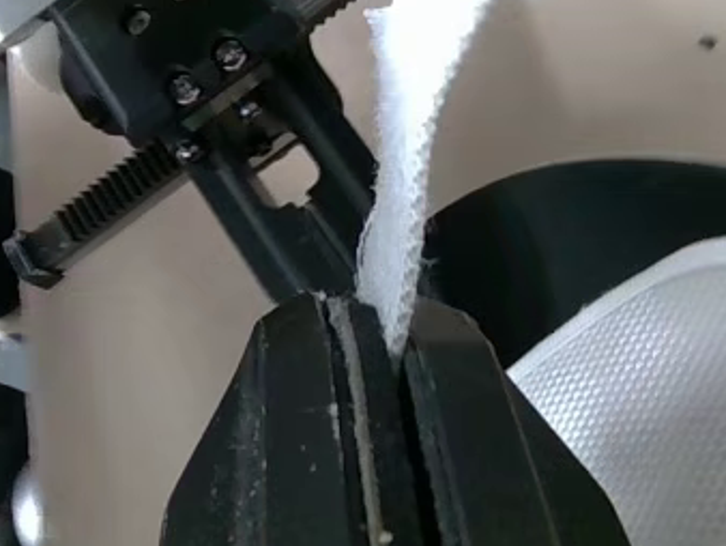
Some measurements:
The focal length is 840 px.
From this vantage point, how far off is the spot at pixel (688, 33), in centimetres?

20.1 cm.

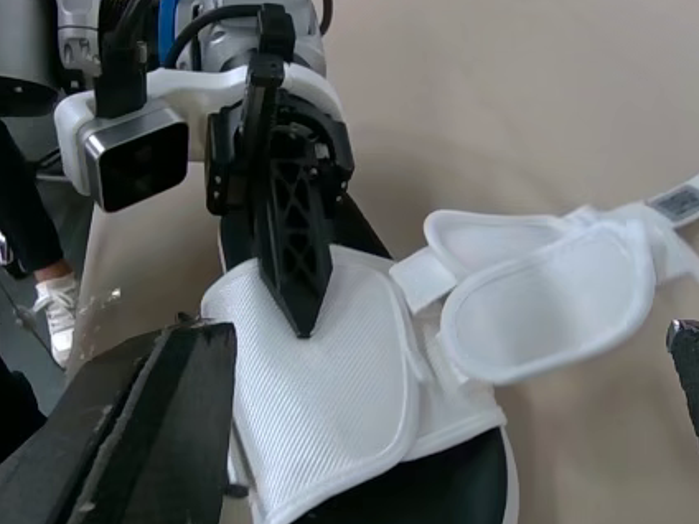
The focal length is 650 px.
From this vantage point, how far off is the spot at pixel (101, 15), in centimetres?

33.5 cm.

